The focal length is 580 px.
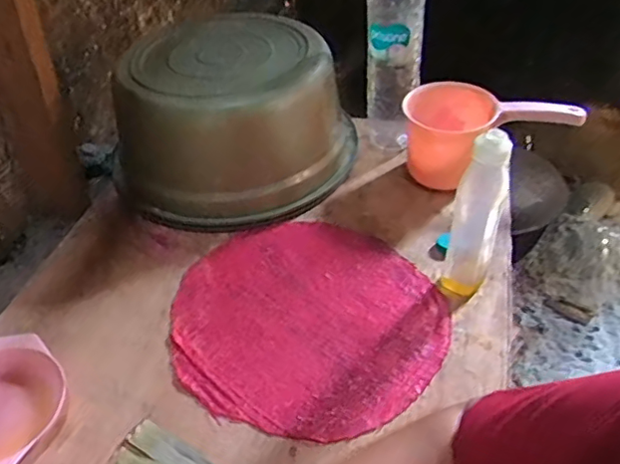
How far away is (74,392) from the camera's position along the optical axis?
669 millimetres

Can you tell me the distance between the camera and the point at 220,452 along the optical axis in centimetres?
61.7

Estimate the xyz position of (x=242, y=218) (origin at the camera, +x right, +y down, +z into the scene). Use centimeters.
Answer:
(-10.1, -2.0, 87.5)

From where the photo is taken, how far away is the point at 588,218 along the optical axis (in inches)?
81.77

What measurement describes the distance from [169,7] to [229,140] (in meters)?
0.726

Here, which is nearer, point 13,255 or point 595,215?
point 13,255

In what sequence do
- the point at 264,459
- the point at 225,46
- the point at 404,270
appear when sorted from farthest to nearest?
the point at 225,46
the point at 404,270
the point at 264,459

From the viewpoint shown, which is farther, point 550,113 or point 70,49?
point 70,49

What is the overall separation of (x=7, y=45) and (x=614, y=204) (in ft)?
6.902

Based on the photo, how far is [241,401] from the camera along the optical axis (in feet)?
2.163

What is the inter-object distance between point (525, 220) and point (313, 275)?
1.050m

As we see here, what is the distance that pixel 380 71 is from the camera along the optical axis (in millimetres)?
918

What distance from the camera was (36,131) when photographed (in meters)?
0.931

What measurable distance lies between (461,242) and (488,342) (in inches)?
5.16

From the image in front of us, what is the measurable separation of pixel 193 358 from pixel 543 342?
1455 millimetres

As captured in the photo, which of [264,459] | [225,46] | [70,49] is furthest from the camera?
[70,49]

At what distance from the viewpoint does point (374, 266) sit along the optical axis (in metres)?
0.802

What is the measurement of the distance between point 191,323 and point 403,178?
414 millimetres

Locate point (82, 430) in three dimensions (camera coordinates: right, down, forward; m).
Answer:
(-0.248, 0.216, 0.635)

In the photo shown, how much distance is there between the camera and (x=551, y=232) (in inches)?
80.43

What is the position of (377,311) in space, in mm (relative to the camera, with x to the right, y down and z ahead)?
(86, 101, 744)

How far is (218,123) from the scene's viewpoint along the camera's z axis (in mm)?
827

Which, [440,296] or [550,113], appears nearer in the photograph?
[440,296]
